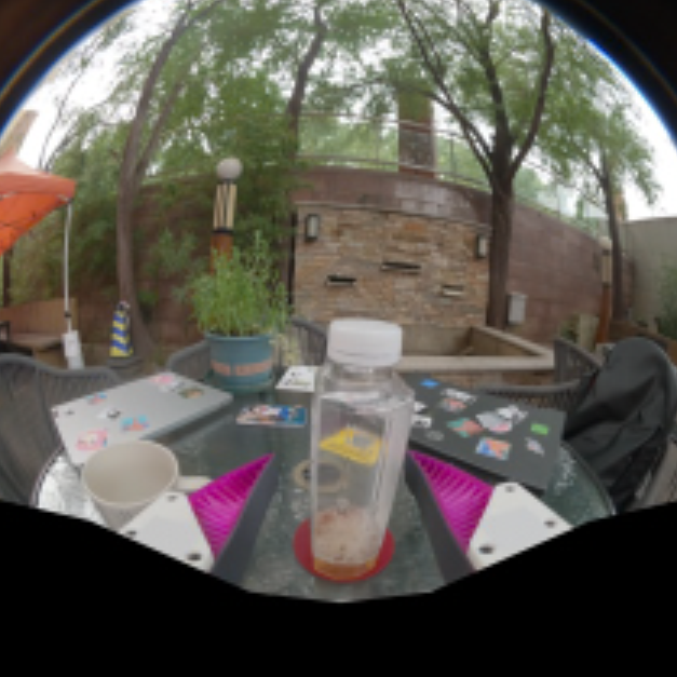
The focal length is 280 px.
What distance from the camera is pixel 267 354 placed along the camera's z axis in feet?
1.72

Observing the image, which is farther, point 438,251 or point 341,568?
point 438,251

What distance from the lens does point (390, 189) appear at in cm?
302.5

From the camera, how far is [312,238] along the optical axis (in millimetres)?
3032

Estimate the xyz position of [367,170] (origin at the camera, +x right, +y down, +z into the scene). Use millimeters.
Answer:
(342, -2023, 2951)

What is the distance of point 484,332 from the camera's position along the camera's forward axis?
3.14m

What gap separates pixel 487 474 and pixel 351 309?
304.7 cm

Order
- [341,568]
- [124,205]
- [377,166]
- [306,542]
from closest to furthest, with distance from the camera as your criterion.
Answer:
[341,568] < [306,542] < [124,205] < [377,166]

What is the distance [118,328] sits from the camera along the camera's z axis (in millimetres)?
2333

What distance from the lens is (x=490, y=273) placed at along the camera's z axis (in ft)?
10.93

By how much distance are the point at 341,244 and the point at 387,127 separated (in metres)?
1.75

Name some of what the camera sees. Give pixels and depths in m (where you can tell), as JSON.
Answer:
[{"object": "brick wall", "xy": [416, 251], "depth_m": 3.194}, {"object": "white cup", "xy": [127, 477], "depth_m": 0.168}, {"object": "water bottle", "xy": [357, 458]}, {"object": "potted plant", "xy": [241, 312], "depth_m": 0.495}, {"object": "round glass table", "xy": [574, 500]}, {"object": "closed laptop", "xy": [140, 406], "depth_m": 0.368}]

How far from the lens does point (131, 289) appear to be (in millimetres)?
2522

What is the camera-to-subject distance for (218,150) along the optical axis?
227.0 centimetres

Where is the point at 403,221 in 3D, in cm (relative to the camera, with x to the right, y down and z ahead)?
(76.3, -138.7, 310.2)

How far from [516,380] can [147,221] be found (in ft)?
13.09

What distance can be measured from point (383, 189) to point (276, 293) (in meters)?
3.08
